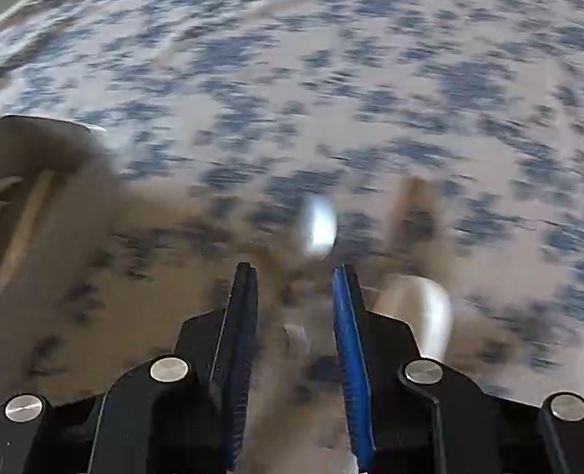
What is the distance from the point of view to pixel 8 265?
0.276 meters

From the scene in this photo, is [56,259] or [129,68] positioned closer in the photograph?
[56,259]

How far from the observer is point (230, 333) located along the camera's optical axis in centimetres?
9.3

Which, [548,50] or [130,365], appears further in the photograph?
[548,50]

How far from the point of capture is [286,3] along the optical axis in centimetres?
49.9

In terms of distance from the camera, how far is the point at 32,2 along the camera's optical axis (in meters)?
0.593

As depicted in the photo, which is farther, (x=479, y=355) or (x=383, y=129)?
(x=383, y=129)

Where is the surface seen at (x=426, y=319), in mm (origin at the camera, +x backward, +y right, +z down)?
(-226, 65, 42)

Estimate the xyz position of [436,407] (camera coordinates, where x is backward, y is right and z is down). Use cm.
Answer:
(-7.5, 2.4, 3.0)

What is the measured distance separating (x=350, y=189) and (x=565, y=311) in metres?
0.155

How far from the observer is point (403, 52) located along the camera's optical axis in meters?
0.412

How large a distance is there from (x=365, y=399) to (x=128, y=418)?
0.132 feet

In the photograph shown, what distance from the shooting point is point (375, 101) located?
365 mm

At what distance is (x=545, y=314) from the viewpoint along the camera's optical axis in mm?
234

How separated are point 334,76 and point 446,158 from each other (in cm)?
13.3

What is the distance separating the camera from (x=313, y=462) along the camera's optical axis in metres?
0.200

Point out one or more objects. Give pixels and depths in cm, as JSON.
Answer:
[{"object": "metal spoon", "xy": [318, 228], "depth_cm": 28.6}, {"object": "white spoon", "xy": [419, 306], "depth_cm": 22.8}]

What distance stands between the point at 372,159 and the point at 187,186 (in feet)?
0.422
